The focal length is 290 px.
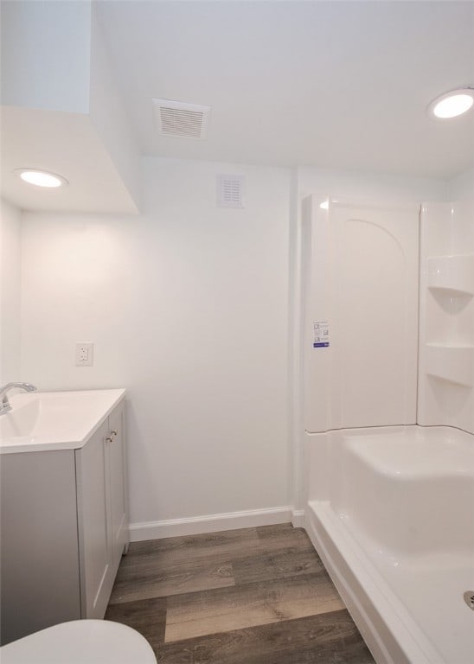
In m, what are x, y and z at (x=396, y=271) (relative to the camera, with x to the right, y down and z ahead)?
(1.08, -0.41, 1.95)

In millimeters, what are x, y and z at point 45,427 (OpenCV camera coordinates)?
(-948, 473, 1424)

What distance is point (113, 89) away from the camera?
119cm

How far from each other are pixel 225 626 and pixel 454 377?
1867mm

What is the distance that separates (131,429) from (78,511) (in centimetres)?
80

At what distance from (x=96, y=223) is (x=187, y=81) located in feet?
3.02

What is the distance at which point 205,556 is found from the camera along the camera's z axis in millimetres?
1718

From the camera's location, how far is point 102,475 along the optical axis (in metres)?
1.28

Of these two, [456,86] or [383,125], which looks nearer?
[456,86]

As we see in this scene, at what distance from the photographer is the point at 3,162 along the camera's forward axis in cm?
116

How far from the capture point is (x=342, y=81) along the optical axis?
1.21 meters

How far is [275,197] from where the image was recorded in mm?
1929

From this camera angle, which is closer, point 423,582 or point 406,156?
point 423,582

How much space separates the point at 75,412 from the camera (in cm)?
147

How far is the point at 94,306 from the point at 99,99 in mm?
1077

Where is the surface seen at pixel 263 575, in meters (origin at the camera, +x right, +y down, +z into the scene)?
(0.15, 1.35, 1.59)

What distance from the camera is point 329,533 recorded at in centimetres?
159

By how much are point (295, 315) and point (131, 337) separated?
107 centimetres

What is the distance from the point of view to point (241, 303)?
1.91 metres

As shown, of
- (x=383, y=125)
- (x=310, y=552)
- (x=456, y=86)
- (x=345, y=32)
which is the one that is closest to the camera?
(x=345, y=32)

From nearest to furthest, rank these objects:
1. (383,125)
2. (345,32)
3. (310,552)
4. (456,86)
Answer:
(345,32) < (456,86) < (383,125) < (310,552)

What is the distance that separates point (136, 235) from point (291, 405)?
59.2 inches

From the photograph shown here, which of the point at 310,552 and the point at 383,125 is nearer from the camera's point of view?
the point at 383,125
